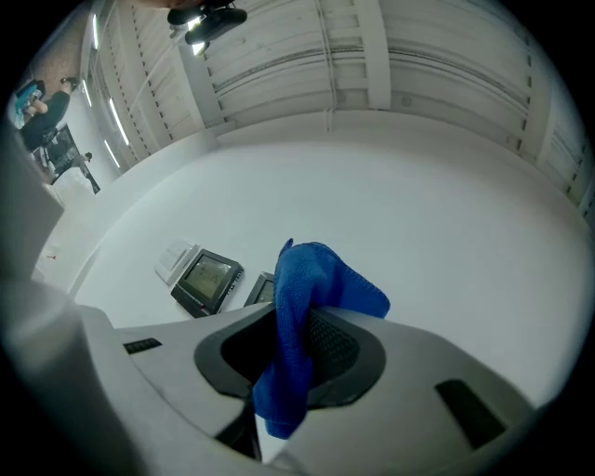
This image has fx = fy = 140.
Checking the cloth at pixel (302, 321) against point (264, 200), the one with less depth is the cloth at pixel (302, 321).
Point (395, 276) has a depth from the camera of 0.134 m.
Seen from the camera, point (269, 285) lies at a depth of 0.146 m.
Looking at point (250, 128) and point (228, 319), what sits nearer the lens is point (228, 319).
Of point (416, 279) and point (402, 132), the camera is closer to point (416, 279).
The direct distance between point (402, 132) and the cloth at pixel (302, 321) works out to 1.179 m.
